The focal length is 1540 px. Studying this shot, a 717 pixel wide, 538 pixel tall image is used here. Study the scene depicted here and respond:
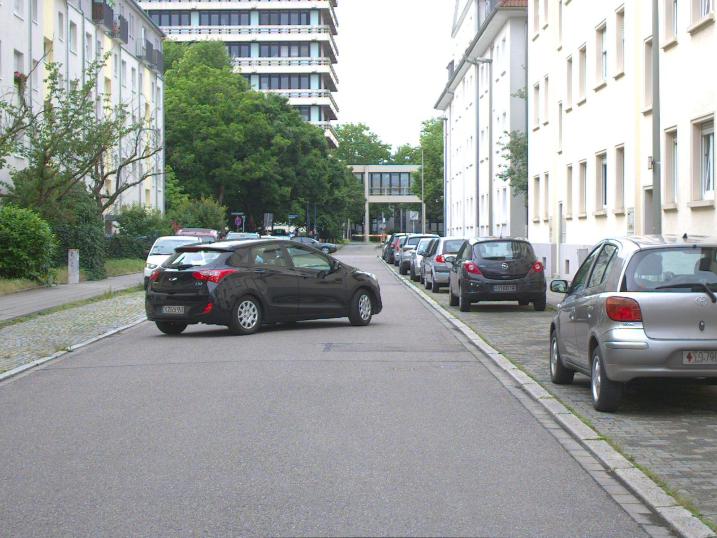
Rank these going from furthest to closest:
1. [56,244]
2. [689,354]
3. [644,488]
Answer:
[56,244]
[689,354]
[644,488]

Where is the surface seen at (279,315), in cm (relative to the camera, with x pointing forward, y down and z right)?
(2343, 70, -120)

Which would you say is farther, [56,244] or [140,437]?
[56,244]

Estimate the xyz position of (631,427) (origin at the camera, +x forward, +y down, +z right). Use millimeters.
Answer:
(12173, 1251, 2169)

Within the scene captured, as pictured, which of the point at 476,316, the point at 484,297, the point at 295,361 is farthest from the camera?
the point at 484,297

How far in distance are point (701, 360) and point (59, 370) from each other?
8.14 m

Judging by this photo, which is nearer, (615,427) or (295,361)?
(615,427)

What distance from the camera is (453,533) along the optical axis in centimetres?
788

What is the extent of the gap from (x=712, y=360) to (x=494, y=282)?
17.0 metres

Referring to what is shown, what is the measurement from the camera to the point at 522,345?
20984 mm

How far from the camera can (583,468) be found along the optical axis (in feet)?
33.1

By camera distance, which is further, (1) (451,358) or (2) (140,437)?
(1) (451,358)

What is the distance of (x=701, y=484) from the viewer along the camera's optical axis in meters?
9.39

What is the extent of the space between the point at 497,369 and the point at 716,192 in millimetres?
11024

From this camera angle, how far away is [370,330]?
23.6 metres

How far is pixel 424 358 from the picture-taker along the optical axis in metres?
18.4

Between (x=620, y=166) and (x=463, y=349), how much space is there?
1689 centimetres

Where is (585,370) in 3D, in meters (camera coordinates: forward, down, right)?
(14.67, 0.96, 2.17)

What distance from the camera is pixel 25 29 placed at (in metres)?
59.3

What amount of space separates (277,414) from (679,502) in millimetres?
4785

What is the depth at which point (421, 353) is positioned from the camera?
1954 centimetres

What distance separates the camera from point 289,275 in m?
23.3

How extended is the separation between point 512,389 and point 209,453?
16.7 ft
